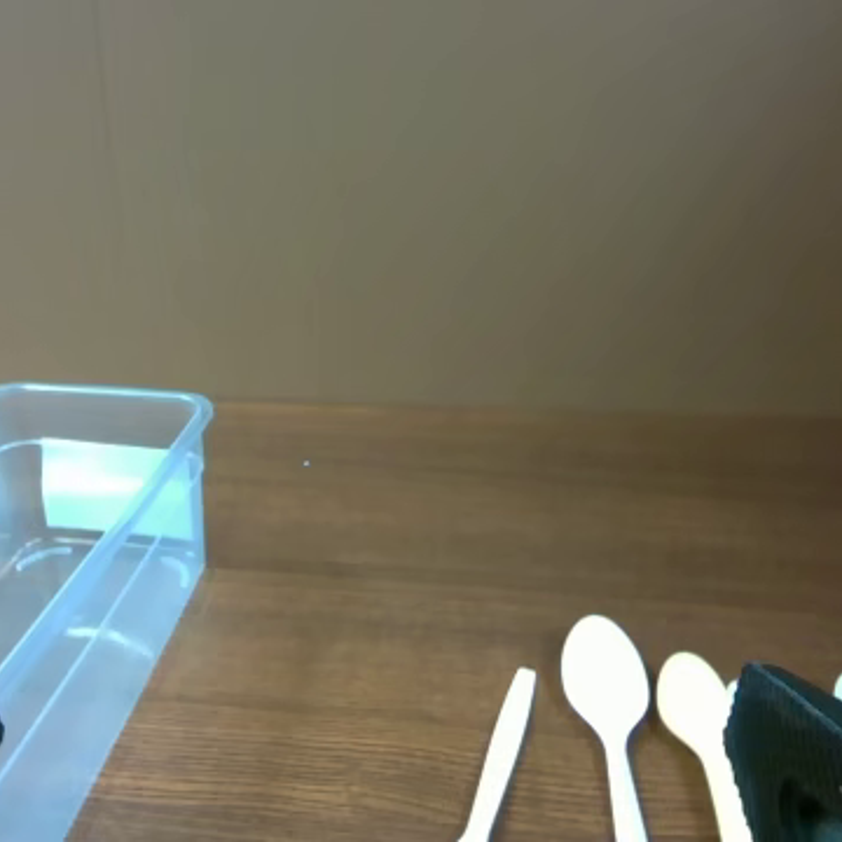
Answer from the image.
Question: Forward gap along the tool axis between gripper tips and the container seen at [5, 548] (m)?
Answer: about 0.290 m

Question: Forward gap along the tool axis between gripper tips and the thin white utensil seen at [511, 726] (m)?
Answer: about 0.174 m

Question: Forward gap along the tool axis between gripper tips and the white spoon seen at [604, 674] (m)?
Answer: about 0.201 m

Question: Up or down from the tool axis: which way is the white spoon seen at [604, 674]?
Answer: down

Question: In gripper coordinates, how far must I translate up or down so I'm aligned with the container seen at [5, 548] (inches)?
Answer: down 7.0 in

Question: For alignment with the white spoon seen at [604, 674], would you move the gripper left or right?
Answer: right

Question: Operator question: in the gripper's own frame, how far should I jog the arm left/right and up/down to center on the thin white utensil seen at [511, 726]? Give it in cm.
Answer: right 6.5 cm, then down 18.9 cm

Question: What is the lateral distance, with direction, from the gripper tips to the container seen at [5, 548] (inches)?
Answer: left 8.1 in

